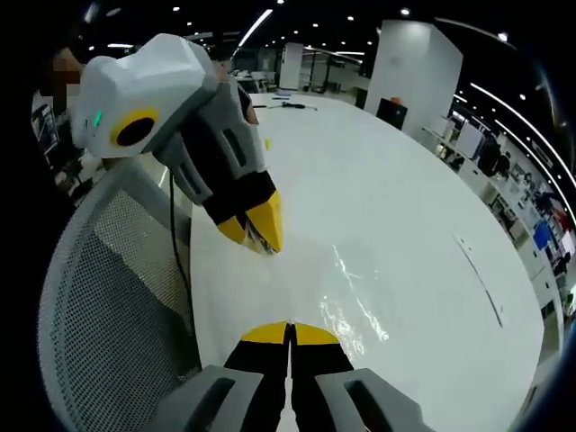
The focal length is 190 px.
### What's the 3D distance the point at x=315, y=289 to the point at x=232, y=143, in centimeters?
20.7 cm

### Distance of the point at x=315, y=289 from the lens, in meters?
0.248 m

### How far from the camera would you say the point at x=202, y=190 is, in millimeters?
137 mm

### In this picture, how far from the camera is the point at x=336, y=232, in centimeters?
32.2 cm

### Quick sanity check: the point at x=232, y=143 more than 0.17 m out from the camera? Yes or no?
no

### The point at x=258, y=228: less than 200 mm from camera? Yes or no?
yes

